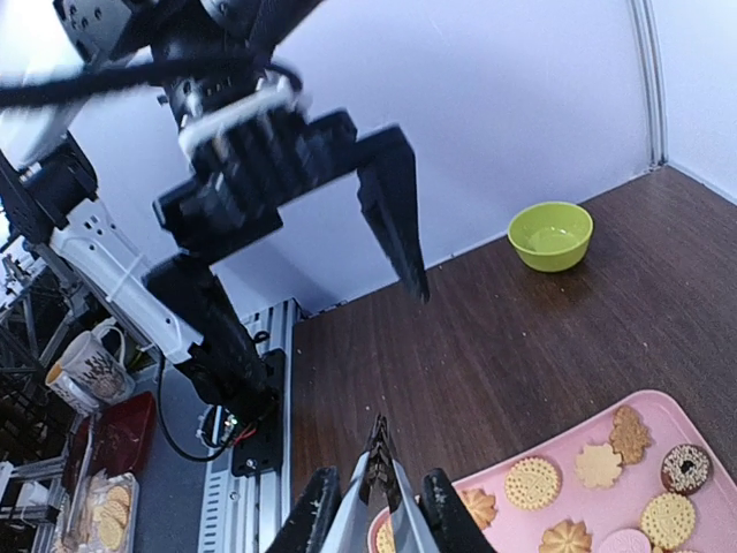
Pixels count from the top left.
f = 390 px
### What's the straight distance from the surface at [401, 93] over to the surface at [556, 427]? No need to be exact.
The estimated distance from the surface at [556, 427] to the surface at [401, 93] is 45 centimeters.

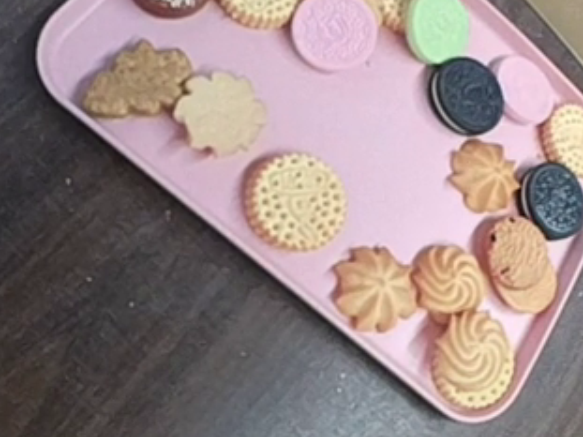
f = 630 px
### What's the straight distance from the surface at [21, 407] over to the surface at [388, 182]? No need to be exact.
The estimated distance from the surface at [388, 182] to the surface at [21, 407] is 21 centimeters.

